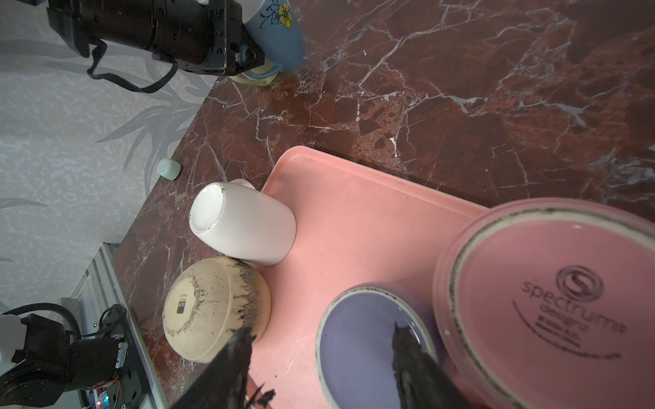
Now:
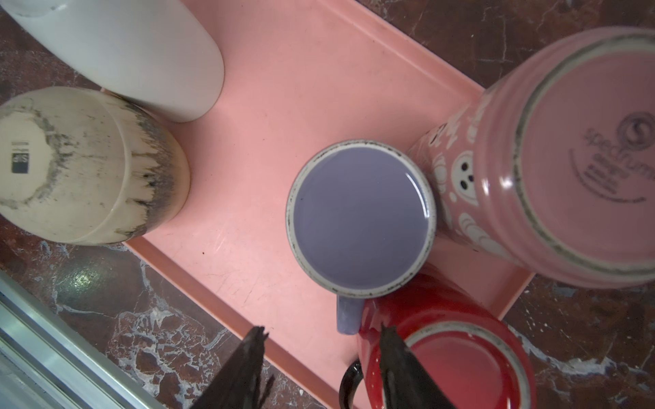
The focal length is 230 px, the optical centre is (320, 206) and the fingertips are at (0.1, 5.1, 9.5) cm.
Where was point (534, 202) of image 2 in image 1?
[482, 354]
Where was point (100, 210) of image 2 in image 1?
[211, 337]
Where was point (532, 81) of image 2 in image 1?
[455, 250]
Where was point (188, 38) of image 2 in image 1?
[272, 217]
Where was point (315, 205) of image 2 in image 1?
[335, 341]
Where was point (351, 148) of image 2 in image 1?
[358, 294]
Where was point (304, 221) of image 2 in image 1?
[329, 356]
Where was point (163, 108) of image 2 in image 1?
[257, 260]
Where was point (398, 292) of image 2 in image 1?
out of view
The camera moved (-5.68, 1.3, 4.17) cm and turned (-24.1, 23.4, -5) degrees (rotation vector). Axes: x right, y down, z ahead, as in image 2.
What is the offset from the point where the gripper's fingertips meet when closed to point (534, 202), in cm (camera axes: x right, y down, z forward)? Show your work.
Match in image 1: (482, 354)
Lens distortion: small
With the camera's turn undone = (482, 354) rotated by (24.1, -23.4, 5) degrees = (349, 235)
Disparity in x = 349 - 534 = -185 px
Pixels from centre = 349 - 320 = 29 px
Depth = (focal length × move right - pixels from centre × move ahead) / disparity = (230 × (-5.68) - 29 × 4.17) / (-185) = (-1306.4 - 120.93) / (-185) = -1427.33 / (-185) = 7.7 cm
Right of the camera = (x - centre x) × depth / focal length = (534 - 320) × 7.7 / 230 = 7.2 cm
Down from the camera = (y - centre y) × depth / focal length = (202 - 206) × 7.7 / 230 = -0.1 cm
Offset = (right, down, depth) - fingertips = (7.2, -0.1, 7.7) - (0.1, 5.1, 9.5) = (7.1, -5.2, -1.8) cm
Would closing now pinch that exact spot? no
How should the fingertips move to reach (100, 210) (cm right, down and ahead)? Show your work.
Match in image 1: (211, 337)
Lens distortion: small, but non-square pixels can throw off triangulation
Depth by eye ≈ 13.9 cm
Right of the camera = (x - centre x) × depth / focal length = (100 - 320) × 13.9 / 230 = -13.3 cm
Down from the camera = (y - centre y) × depth / focal length = (210 - 206) × 13.9 / 230 = 0.2 cm
Offset = (right, down, depth) - fingertips = (-13.3, 0.2, 13.9) - (0.1, 5.1, 9.5) = (-13.4, -4.9, 4.4) cm
Would closing now pinch that exact spot? no
